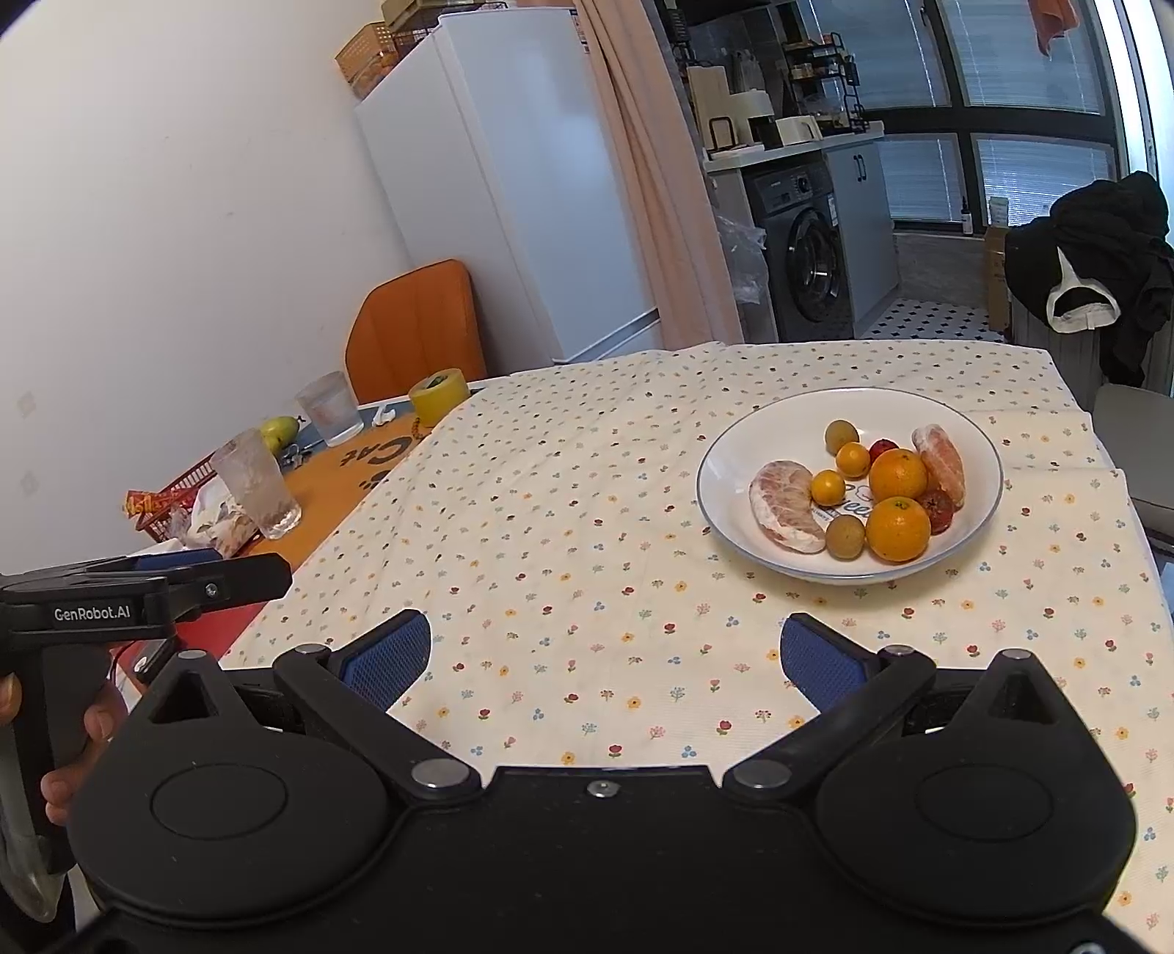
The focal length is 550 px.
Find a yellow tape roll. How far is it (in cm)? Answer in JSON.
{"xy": [442, 389], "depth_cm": 69.8}
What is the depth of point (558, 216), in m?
1.11
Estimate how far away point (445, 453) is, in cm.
59.5
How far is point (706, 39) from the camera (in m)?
1.93
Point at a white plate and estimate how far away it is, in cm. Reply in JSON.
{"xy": [784, 428], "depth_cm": 41.0}
